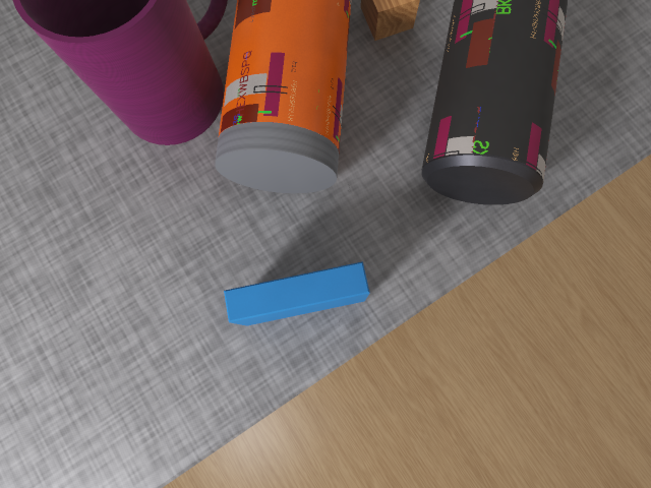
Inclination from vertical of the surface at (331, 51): 40 deg
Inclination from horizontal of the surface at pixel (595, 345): 0 deg
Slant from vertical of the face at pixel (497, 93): 81 deg
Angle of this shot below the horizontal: 78 deg
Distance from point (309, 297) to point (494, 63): 0.16 meters
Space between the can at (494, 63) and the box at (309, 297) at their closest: 0.06 meters
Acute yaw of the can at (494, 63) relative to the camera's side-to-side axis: 77 deg
